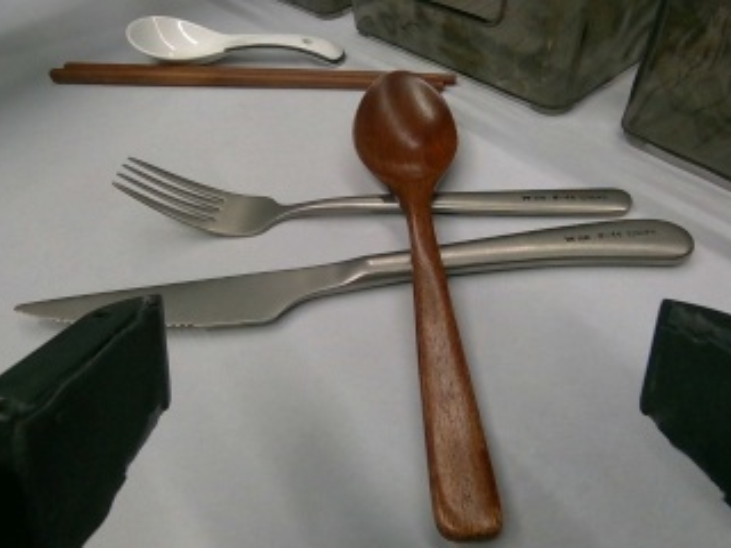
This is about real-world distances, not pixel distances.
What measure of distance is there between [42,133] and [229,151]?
125mm

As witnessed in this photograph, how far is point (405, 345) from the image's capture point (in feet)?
0.497

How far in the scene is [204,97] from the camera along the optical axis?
0.273m

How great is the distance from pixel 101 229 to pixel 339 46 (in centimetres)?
17.0

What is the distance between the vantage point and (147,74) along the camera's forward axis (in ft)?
0.940

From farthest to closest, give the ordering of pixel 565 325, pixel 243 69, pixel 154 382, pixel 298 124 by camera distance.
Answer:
1. pixel 243 69
2. pixel 298 124
3. pixel 565 325
4. pixel 154 382

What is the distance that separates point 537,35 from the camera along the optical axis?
0.658ft

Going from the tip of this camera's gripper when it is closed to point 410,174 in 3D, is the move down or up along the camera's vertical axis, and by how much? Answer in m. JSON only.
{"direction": "up", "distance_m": 0.043}

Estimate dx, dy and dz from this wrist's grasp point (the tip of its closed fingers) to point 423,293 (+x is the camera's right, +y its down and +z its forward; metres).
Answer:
(0.012, -0.001, 0.041)

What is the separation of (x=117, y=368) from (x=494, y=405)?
0.099 m

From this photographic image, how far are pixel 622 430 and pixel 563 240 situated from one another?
6.3cm

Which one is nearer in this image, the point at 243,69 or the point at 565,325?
the point at 565,325

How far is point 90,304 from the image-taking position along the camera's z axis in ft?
0.566

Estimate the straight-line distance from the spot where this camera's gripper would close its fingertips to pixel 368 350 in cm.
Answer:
4.3

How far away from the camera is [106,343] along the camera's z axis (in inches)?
2.65

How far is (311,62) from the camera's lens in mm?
279

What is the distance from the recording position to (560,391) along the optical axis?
13.6 cm

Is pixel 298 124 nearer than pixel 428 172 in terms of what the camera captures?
No

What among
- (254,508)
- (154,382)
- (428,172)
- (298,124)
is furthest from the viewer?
(298,124)

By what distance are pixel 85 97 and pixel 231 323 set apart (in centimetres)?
22.1

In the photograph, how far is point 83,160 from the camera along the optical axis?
0.811 ft

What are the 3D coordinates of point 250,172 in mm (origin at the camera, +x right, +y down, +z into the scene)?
(-52, -45, 220)

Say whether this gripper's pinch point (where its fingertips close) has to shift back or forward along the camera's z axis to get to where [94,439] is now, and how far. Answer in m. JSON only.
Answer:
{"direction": "back", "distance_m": 0.048}

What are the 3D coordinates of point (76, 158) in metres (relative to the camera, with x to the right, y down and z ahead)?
(-0.148, -0.059, 0.249)

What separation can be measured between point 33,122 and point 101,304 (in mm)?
180

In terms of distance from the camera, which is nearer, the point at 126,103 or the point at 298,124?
the point at 298,124

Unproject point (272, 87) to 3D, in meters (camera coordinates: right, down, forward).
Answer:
(-0.050, -0.101, 0.267)
